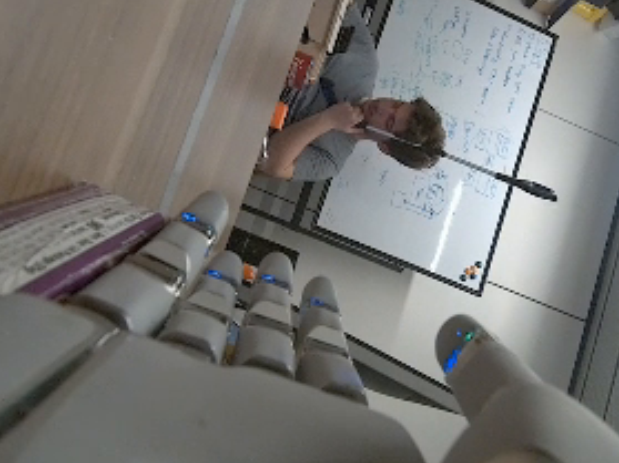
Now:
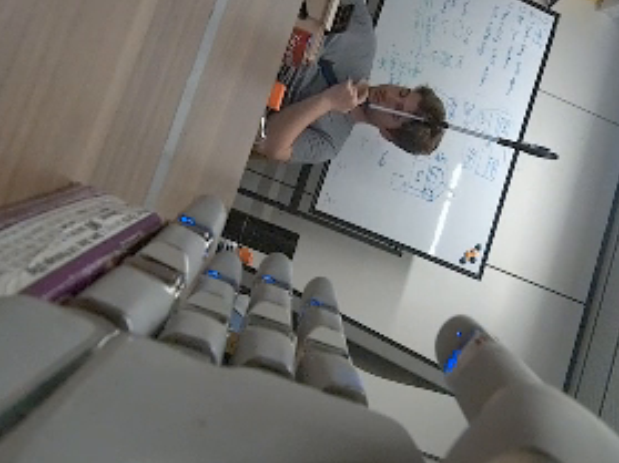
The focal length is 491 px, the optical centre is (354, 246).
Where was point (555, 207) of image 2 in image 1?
[555, 224]
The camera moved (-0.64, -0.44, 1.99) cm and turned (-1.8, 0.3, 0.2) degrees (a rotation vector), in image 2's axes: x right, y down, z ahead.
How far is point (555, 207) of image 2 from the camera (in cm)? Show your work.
Same point in image 1: (555, 224)
Lens distortion: small
Without the rotation = (555, 224) rotated by (1.8, -0.3, -0.2) degrees = (552, 208)
Parallax in x = 552 − 555 = -3 px, too small to triangulate
Estimated depth ≈ 238.4 cm
